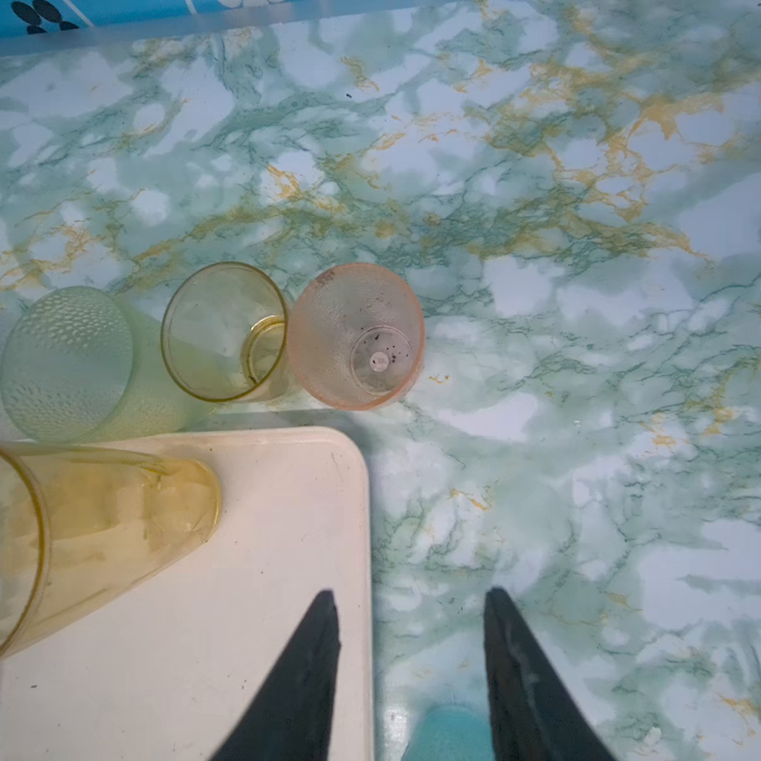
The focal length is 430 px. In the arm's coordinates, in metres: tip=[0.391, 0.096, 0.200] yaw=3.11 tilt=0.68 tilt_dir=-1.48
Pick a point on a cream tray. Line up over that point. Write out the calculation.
Cream tray: pixel (189, 626)
Spot straight below the gripper: (427, 518)
Gap right in the image ≈ -0.160 m
Gap up in the image ≈ -0.069 m
Image right, in the arm's axes = (cos(yaw), sin(yaw)) = (cos(3.11), sin(3.11)) = (-1.000, 0.032)
Image up, in the arm's axes = (-sin(yaw), cos(yaw)) = (-0.032, -1.000)
Move = gap right × image right + gap up × image up = -0.160 × (-1.000, 0.032) + (-0.069) × (-0.032, -1.000) = (0.162, 0.064) m
Target = tip + move = (0.391, 0.096) + (0.162, 0.064) = (0.553, 0.160) m
Length of the move = √(0.162² + 0.064²) = 0.174 m
Lined up already (within 0.02 m)? 0.174 ≥ 0.02, so no
